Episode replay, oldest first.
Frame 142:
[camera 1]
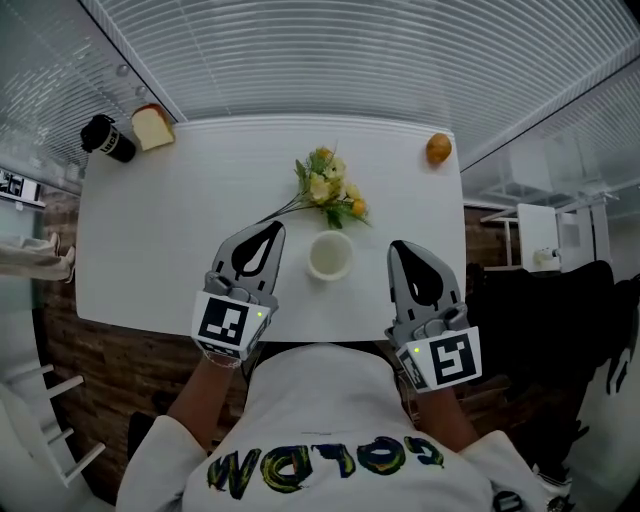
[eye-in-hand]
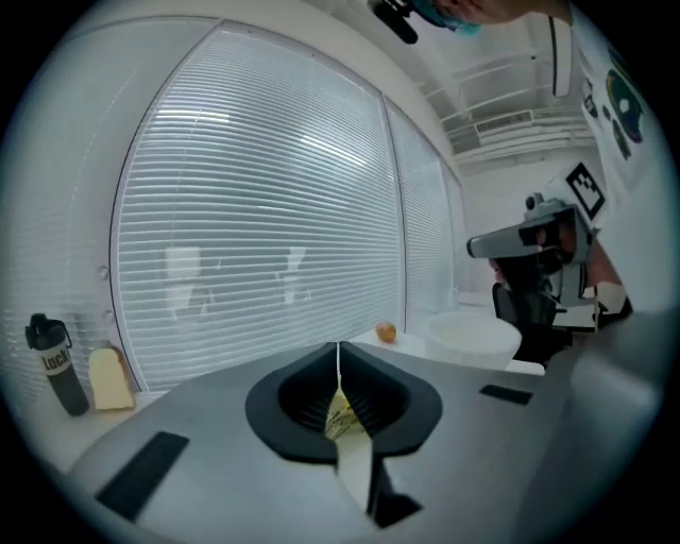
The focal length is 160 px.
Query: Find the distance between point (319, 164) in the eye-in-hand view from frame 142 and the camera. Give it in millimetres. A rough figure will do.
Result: Roughly 503 millimeters
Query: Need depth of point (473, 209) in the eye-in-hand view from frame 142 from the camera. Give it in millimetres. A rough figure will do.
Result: Roughly 2074 millimeters
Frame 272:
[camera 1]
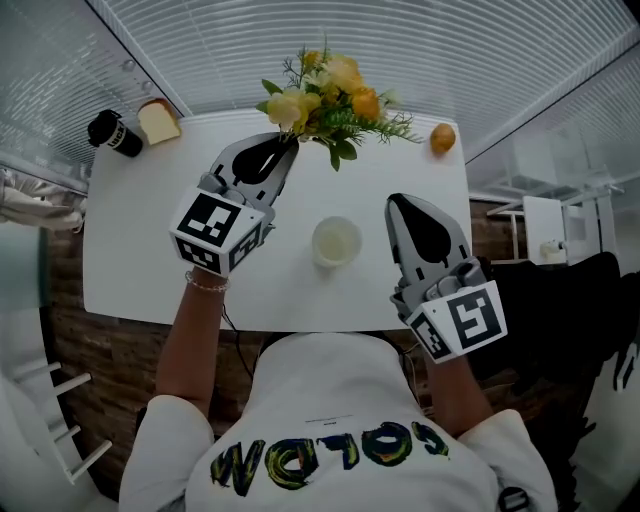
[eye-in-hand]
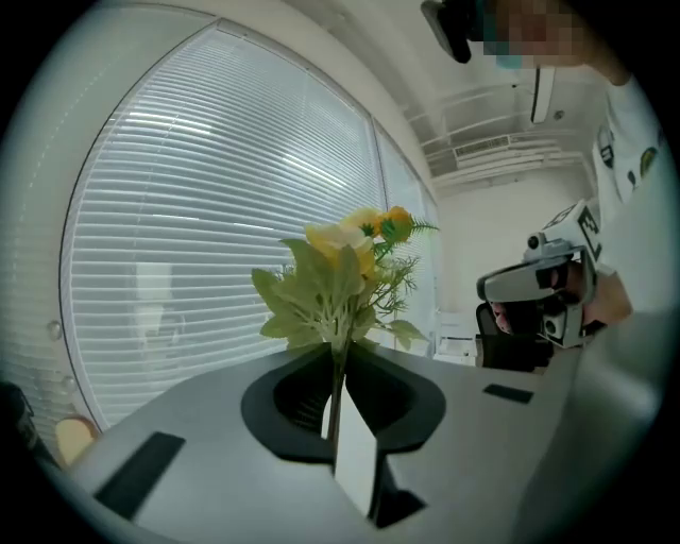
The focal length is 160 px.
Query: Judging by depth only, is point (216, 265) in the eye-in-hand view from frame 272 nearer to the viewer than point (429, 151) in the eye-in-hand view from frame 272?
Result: Yes
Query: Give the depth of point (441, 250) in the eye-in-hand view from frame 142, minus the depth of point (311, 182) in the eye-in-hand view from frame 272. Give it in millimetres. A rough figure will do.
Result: 692 millimeters
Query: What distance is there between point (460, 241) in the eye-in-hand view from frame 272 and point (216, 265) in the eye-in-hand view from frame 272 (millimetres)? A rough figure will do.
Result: Roughly 3067 millimeters
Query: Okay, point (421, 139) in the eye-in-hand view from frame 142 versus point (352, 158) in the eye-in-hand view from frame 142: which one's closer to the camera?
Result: Point (352, 158) in the eye-in-hand view from frame 142
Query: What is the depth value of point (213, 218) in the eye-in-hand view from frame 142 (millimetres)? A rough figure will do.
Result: Roughly 317 millimeters
